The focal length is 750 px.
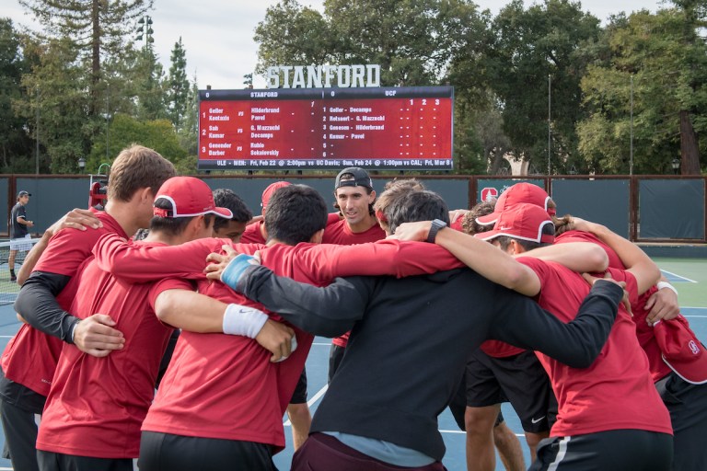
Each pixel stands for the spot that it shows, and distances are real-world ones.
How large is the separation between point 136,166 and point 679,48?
141 ft

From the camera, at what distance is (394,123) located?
22219 millimetres

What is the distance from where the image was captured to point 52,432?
125 inches

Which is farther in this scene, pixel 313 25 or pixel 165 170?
pixel 313 25

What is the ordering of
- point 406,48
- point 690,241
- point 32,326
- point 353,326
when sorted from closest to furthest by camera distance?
point 353,326 < point 32,326 < point 690,241 < point 406,48

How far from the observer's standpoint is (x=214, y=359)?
9.53 feet

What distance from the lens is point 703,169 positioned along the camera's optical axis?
44.9m

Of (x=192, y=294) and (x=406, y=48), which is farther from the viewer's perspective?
(x=406, y=48)

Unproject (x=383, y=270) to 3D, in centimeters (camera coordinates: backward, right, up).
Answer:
(-281, 11, -13)

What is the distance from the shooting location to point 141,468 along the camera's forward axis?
2.93m

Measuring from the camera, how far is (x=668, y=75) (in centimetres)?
4231

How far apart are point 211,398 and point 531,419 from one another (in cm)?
252

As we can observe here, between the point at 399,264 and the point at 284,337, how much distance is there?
53 cm

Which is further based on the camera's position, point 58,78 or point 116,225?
point 58,78

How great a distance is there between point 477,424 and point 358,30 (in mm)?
47751

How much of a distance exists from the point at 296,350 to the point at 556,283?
1.18 meters

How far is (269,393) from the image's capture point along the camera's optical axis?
2916 millimetres

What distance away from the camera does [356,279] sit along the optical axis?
9.36 ft

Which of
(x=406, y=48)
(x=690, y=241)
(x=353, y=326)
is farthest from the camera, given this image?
(x=406, y=48)

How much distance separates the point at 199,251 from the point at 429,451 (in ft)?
4.10

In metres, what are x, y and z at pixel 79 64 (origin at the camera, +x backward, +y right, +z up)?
(-53.72, -19.63, 12.24)

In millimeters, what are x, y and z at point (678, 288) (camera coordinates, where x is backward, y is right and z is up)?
(-16703, 7253, -1180)

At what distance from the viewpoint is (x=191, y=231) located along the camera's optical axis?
344 cm
